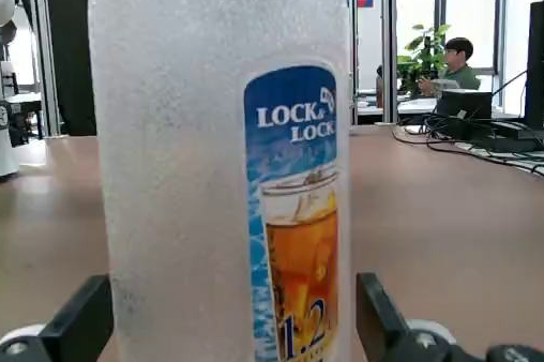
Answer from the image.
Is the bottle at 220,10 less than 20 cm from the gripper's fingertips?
Yes
